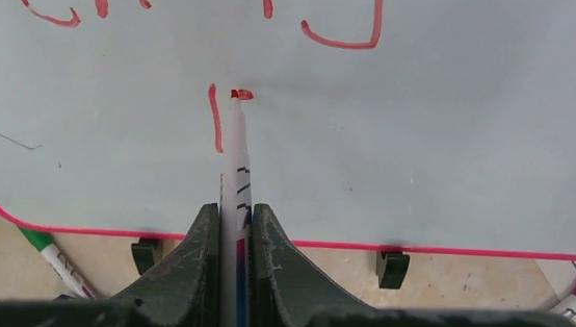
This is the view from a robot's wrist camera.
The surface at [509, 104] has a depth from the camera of 18.8 cm.
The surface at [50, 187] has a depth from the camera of 24.4 cm.
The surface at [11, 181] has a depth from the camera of 24.1 cm.
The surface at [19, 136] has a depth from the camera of 21.3 cm.
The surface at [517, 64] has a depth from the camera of 17.3 cm.
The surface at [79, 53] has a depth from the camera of 17.3 cm.
